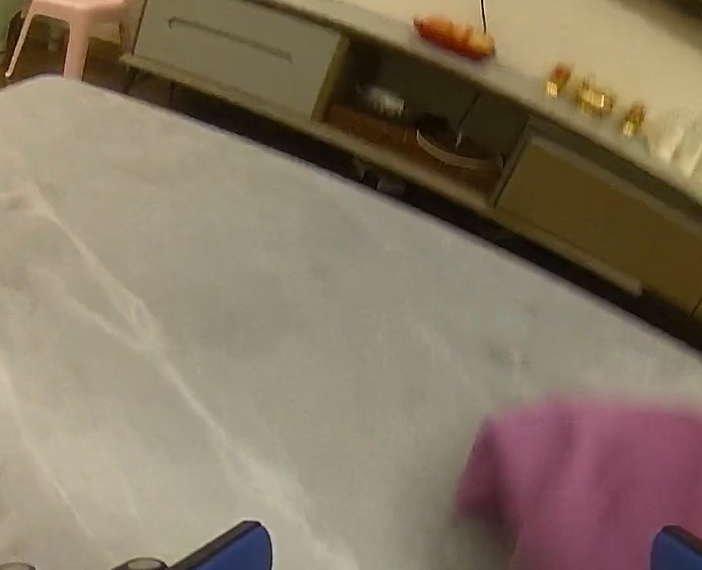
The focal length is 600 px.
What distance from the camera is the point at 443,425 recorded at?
12.69 inches

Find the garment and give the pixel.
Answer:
[696,481]

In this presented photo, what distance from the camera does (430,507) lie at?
0.890 feet

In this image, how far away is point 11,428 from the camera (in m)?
0.24

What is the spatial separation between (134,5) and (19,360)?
5.524ft

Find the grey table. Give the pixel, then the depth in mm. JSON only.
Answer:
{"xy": [97, 330], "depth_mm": 304}

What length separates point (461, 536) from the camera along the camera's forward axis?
26.2 centimetres

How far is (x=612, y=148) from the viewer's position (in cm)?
124.7

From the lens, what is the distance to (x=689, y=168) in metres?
1.36

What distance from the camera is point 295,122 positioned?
4.775 ft

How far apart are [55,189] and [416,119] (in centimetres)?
123.8

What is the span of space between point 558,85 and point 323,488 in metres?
1.50

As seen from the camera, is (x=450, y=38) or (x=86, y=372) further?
(x=450, y=38)

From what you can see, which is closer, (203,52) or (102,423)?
(102,423)

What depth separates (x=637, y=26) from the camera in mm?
1380

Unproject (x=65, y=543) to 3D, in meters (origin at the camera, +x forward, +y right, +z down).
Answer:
(0.203, -0.118, 0.094)

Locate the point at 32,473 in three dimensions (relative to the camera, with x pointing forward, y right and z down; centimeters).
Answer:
(22.3, -14.1, 7.2)

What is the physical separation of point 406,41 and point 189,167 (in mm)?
1070

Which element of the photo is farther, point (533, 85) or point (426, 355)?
point (533, 85)
